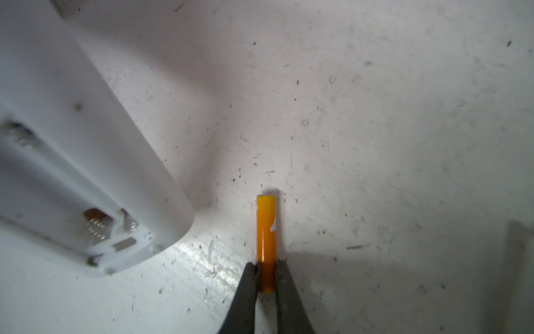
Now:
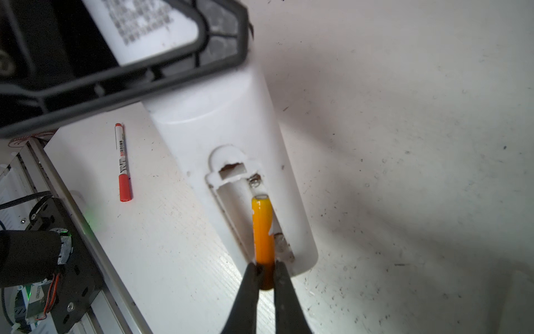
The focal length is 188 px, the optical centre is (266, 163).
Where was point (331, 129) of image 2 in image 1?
[250, 34]
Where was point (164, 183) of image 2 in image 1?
out of view
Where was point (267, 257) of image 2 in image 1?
moved
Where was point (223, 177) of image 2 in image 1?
moved
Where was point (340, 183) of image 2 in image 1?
[263, 124]
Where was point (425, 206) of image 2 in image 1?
[394, 147]
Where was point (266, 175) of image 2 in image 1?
moved
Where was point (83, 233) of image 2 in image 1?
out of view
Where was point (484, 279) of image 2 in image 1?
[478, 254]
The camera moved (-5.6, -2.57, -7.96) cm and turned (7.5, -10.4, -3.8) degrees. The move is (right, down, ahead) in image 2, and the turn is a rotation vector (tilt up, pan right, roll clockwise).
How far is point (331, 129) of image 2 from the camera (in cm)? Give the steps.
In image 1: (250, 34)
Lens distortion: small, but non-square pixels can throw off triangulation
Estimated depth ≈ 21.3 cm
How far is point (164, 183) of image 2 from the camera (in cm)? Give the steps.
In image 1: out of view, so can't triangulate
Estimated depth ≈ 26.3 cm
